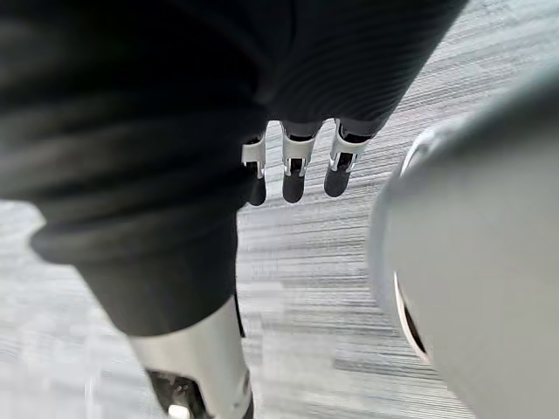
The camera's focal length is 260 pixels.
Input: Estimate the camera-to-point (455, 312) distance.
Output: 14.2 cm
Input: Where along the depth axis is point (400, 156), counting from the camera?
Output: 51.6 cm
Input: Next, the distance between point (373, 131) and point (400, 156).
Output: 45.7 cm
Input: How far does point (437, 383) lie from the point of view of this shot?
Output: 44.2 cm
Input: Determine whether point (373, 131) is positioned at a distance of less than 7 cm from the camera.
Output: No
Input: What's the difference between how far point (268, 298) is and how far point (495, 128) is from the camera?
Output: 47.5 cm
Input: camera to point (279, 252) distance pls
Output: 59.8 cm
